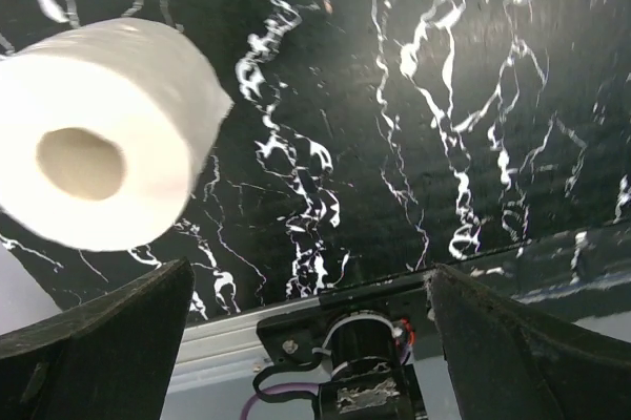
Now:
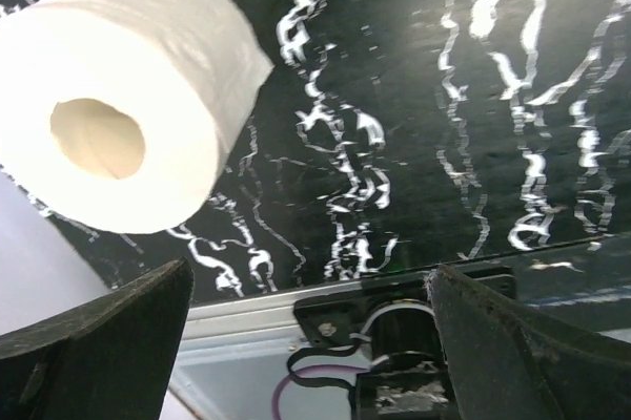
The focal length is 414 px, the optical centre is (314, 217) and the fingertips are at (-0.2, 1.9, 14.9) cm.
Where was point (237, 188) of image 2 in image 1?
[202, 213]
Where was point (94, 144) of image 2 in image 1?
[76, 170]
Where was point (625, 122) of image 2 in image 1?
[531, 143]
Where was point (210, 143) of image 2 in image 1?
[187, 163]
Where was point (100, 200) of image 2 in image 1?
[82, 218]
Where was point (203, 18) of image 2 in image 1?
[173, 61]
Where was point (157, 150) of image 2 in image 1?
[137, 172]
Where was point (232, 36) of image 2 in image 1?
[198, 76]
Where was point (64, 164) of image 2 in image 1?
[47, 188]
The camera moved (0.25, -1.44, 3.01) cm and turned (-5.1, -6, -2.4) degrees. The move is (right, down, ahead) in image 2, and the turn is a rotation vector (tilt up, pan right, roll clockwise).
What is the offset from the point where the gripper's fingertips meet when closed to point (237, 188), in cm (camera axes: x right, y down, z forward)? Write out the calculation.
In image 1: (202, 213)
Lens distortion: small
With the camera's turn undone = (202, 213) rotated by (5.1, 6, 2.4) degrees = (248, 173)
Parallax in y = 173 - 188 = -15 px
Pixels from centre = 173 - 217 = -44 px
Depth = (focal length * move down - pixels from centre * move ahead) / parallax = (414 * (-1.44) - (-44) * 3.01) / (-15) = (-596.16 - (-132.44)) / (-15) = -463.72 / (-15) = 30.9 cm
Right of the camera = (x - centre x) * depth / focal length = (237 - 314) * 30.9 / 414 = -5.7 cm
Down from the camera = (y - centre y) * depth / focal length = (188 - 217) * 30.9 / 414 = -2.2 cm
Offset = (right, down, depth) - fingertips = (-5.7, -2.2, 30.9) - (-0.2, 1.9, 14.9) = (-5.5, -4.1, 16.0) cm
Would the fingertips close on that exact spot? no
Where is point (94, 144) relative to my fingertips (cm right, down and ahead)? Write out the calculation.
In image 1: (76, 170)
Lens distortion: small
With the camera's turn undone = (76, 170) rotated by (5.1, 6, 2.4) degrees = (130, 127)
Parallax in x = 130 - 94 = 36 px
Pixels from centre = 130 - 314 = -184 px
Depth = (focal length * move right - pixels from centre * move ahead) / parallax = (414 * 0.25 - (-184) * 3.01) / 36 = (103.5 - (-553.84)) / 36 = 657.34 / 36 = 18.3 cm
Right of the camera = (x - centre x) * depth / focal length = (94 - 314) * 18.3 / 414 = -9.7 cm
Down from the camera = (y - centre y) * depth / focal length = (144 - 217) * 18.3 / 414 = -3.2 cm
Offset = (right, down, depth) - fingertips = (-9.7, -3.2, 18.3) - (-0.2, 1.9, 14.9) = (-9.5, -5.1, 3.4) cm
Would the fingertips close on that exact spot? no
